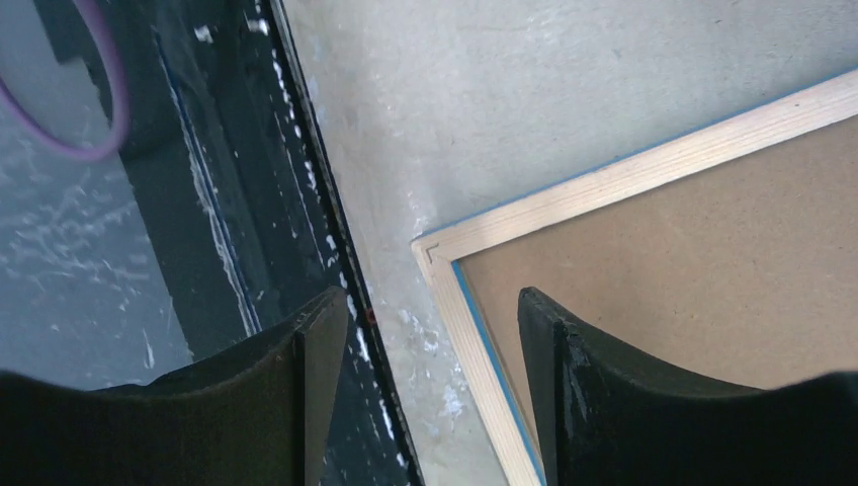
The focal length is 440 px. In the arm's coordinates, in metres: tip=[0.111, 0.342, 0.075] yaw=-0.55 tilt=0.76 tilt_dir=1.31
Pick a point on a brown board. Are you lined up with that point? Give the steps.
Brown board: at (704, 268)
Where the gripper would land, going straight down: (466, 262)
Gap right in the picture ≈ 0.101 m
Gap up in the picture ≈ 0.002 m
Picture right, in the arm's axes = (cos(yaw), sin(yaw)) = (cos(-0.55), sin(-0.55)) = (0.853, -0.523)
Picture up, in the arm's axes = (-sin(yaw), cos(yaw)) = (0.523, 0.853)
Move = gap right · picture right + gap up · picture up = 0.101 · (0.853, -0.523) + 0.002 · (0.523, 0.853) = (0.087, -0.051) m
Goal = tip + move = (0.111, 0.342) + (0.087, -0.051) = (0.198, 0.291) m
Distance to move = √(0.087² + (-0.051)²) = 0.101 m
Lined up (within 0.02 m)? 0.101 ≥ 0.02, so no
